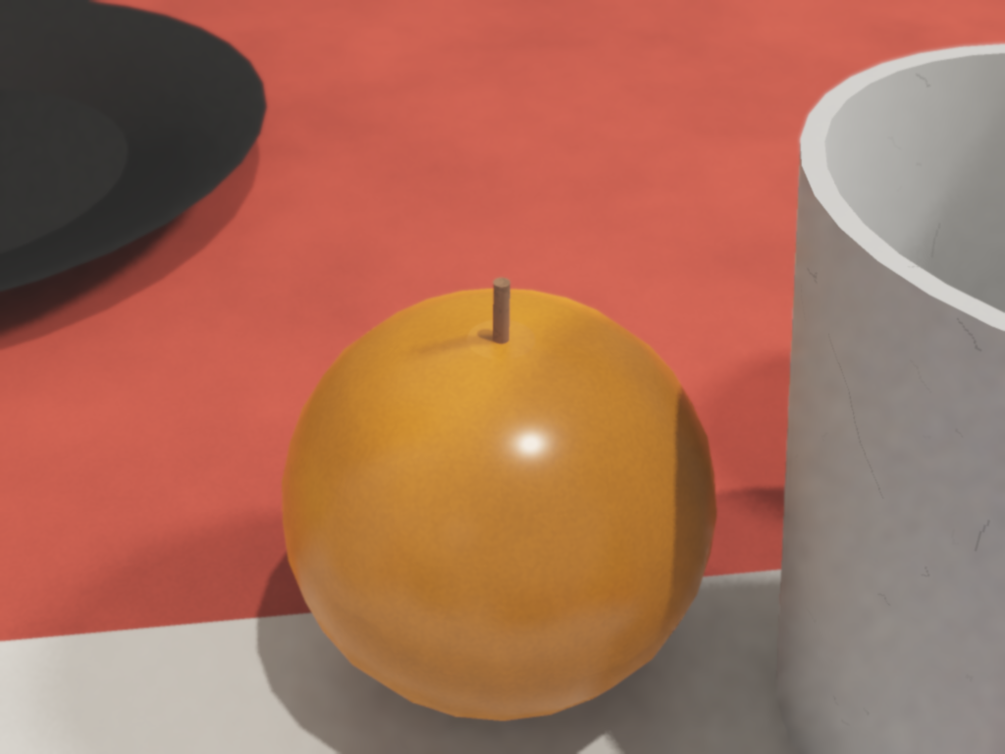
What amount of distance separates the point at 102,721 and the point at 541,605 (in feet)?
0.283

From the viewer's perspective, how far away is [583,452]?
0.542 feet

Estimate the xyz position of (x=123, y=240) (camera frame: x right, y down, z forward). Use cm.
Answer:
(-9.3, -3.4, 28.8)

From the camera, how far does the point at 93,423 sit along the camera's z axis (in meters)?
0.264

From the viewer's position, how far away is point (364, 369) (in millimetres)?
178

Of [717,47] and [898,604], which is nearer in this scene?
[898,604]

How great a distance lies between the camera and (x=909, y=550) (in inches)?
5.68

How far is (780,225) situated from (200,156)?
165 mm

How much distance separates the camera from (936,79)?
170 mm

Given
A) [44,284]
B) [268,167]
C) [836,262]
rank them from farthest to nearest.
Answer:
[268,167] > [44,284] > [836,262]

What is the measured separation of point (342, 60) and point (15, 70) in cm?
11.0

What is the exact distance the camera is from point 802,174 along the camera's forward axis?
143mm

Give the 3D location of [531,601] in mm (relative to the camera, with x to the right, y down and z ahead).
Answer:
(4, 31, 163)

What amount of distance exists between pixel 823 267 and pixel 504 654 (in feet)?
0.229

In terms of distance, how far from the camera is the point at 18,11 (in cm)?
41.0

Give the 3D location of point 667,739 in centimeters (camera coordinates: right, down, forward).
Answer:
(2.8, 6.1, 19.8)

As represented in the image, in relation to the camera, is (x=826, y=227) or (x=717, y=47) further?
(x=717, y=47)

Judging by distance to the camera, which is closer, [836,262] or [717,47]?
[836,262]

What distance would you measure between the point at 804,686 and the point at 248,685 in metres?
0.094

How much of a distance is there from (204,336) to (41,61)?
0.165 m

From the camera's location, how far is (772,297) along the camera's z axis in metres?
0.306

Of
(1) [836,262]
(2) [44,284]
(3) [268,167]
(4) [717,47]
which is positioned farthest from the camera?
(4) [717,47]

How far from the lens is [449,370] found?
17.2 centimetres
